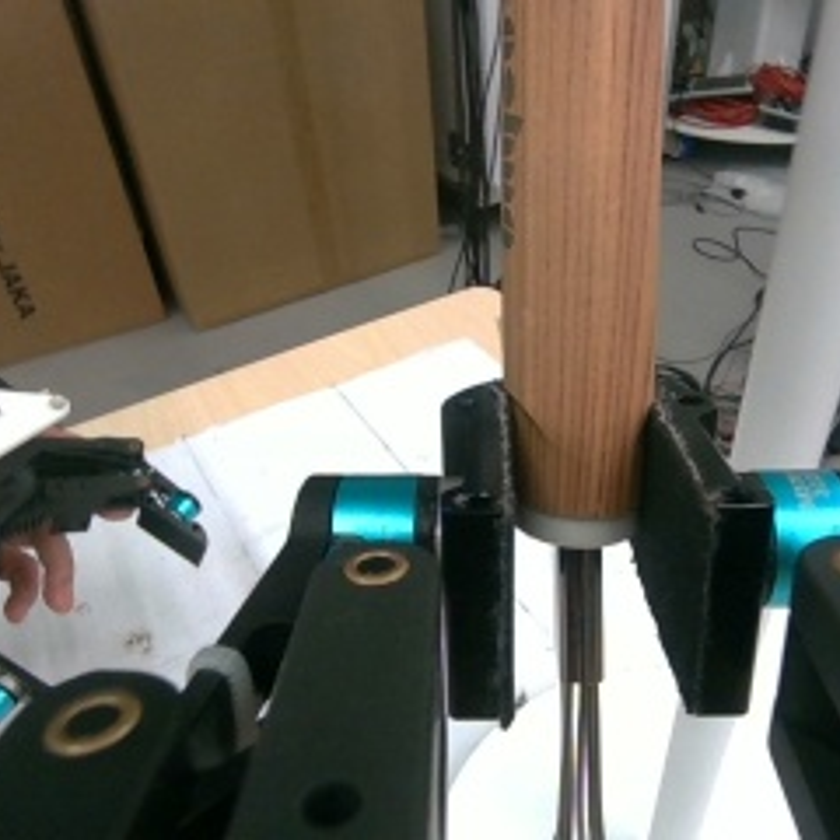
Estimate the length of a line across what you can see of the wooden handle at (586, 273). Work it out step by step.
Actual span ≈ 1.8 cm
Endpoints: (505, 273), (656, 273)
Apparent span = 656 - 505 = 151 px
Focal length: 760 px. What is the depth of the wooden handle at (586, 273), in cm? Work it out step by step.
Distance from the camera = focal length · actual span / apparent span = 760 · 1.8 / 151 = 9.1 cm
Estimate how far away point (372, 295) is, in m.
2.155
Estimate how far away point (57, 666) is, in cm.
44.1
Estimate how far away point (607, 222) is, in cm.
8.6
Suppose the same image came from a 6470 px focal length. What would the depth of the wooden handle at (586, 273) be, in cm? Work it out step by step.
Distance from the camera = focal length · actual span / apparent span = 6470 · 1.8 / 151 = 77.1 cm
